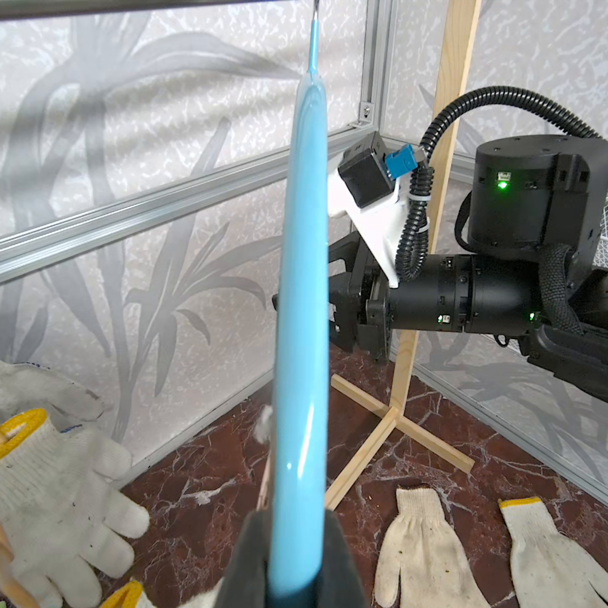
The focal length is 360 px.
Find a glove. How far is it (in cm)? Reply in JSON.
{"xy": [420, 556], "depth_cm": 49.4}
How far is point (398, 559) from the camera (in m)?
0.493
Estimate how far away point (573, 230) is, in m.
0.209
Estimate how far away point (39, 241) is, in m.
0.364
